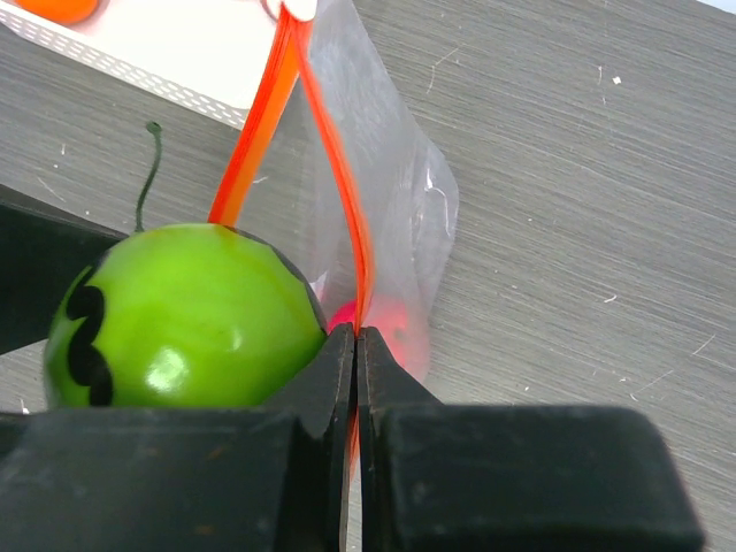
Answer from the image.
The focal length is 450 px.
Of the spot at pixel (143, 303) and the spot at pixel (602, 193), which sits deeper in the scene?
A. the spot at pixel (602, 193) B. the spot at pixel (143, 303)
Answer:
A
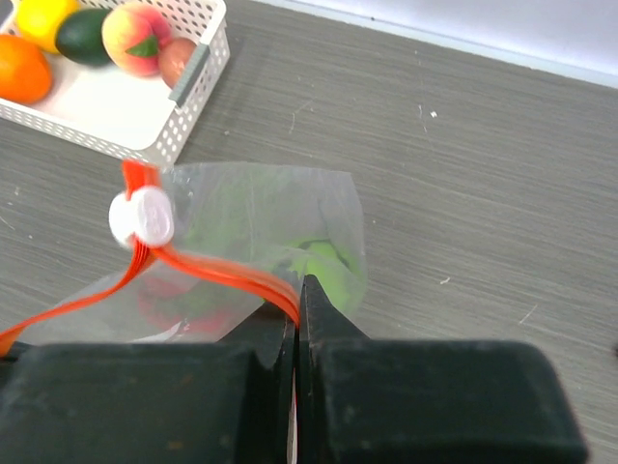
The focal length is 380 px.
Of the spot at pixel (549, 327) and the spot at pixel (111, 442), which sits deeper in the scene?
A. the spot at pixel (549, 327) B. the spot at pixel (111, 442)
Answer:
A
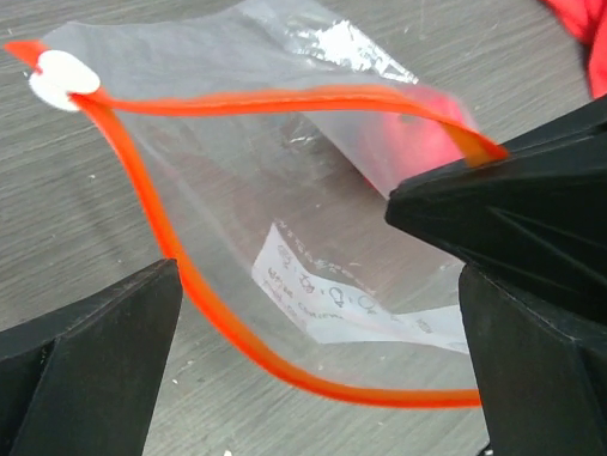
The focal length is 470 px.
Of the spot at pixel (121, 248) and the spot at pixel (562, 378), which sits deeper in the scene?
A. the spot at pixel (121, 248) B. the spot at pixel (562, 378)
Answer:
A
